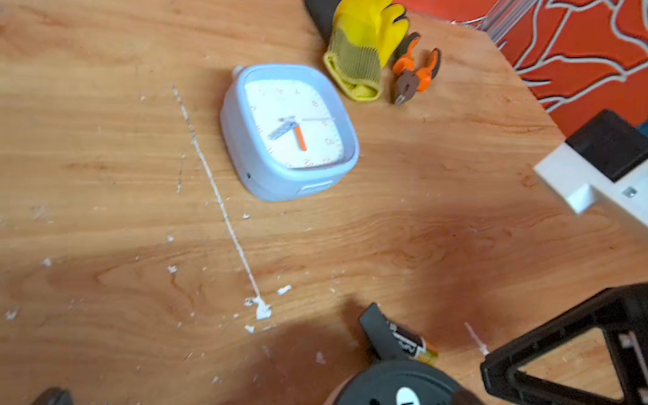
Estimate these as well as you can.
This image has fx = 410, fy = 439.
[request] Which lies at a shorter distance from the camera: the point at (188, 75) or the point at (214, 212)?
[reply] the point at (214, 212)
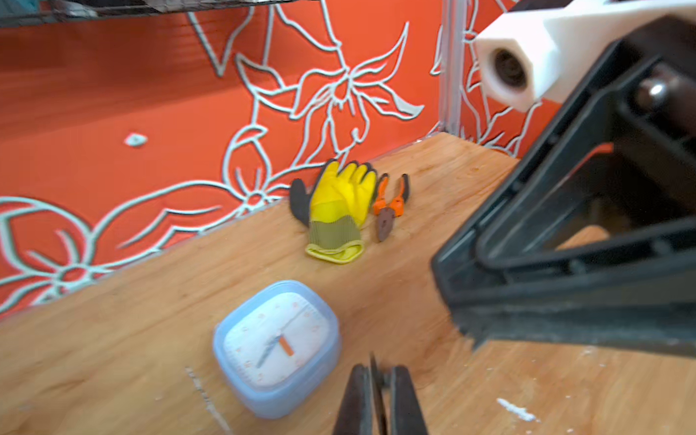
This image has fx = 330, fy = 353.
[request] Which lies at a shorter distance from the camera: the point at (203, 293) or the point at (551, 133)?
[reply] the point at (551, 133)
